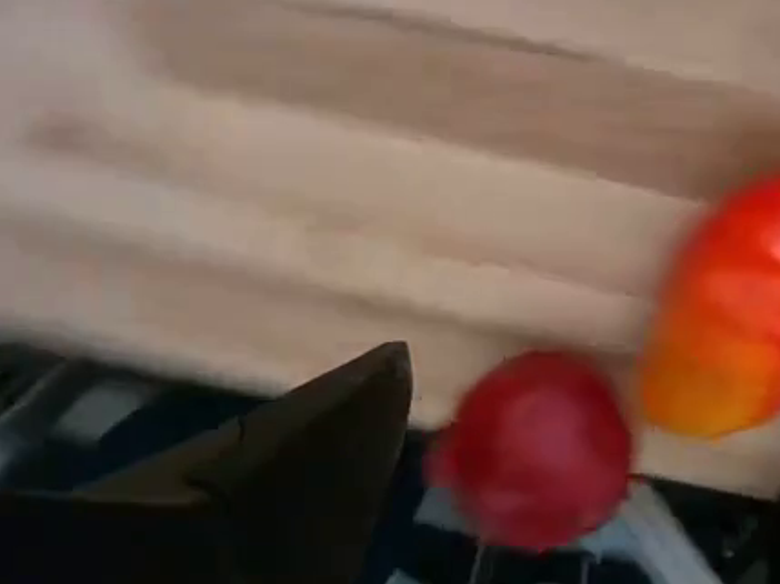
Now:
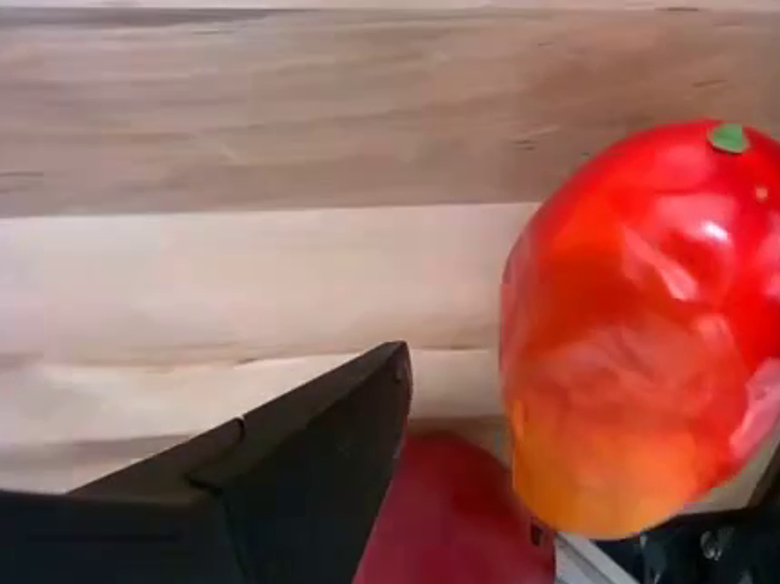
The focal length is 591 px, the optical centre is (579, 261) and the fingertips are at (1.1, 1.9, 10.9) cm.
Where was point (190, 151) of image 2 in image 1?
[523, 121]
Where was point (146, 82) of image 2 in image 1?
[519, 79]
